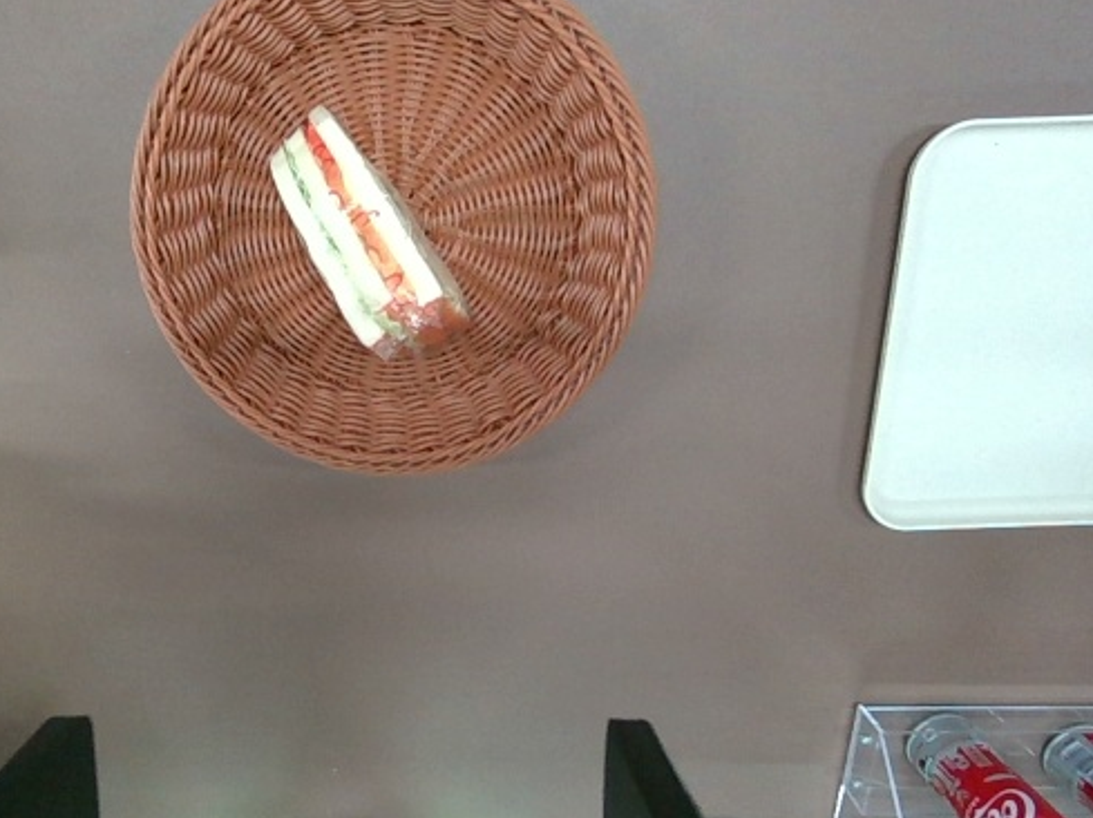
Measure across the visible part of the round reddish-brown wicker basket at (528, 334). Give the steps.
True size ≈ 29.0 cm
Opposite edges: (130, 203), (653, 203)
Size in pixels = 653 - 130 = 523 px
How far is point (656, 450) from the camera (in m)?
0.587
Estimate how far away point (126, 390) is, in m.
0.576
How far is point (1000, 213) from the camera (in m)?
0.530
